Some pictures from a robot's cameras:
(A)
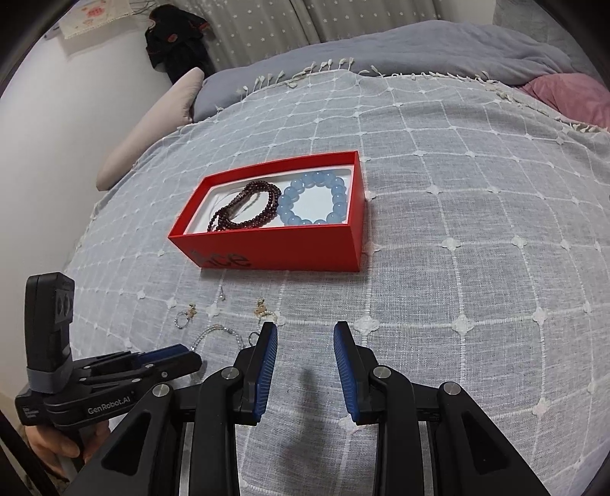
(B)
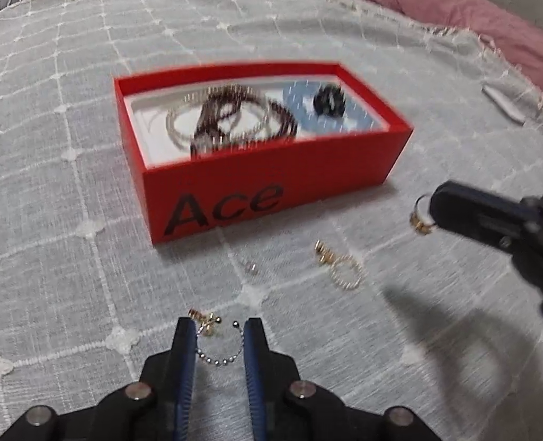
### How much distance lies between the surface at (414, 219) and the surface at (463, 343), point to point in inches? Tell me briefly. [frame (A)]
approx 4.6 inches

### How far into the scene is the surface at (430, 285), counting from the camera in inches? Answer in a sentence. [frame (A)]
The camera is 6.3 inches from the surface at (430, 285).

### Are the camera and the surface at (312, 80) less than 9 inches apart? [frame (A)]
no

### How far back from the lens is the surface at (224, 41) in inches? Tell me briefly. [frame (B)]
About 13.8 inches.

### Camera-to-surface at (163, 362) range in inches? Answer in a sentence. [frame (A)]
The surface at (163, 362) sits about 5.9 inches away.

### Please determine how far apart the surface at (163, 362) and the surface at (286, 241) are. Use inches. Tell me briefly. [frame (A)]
~5.4 inches

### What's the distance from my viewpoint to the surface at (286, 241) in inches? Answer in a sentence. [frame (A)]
It's 6.7 inches away.

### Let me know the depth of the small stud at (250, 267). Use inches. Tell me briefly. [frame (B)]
7.0 inches or so.

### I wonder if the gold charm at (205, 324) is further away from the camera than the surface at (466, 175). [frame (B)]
no

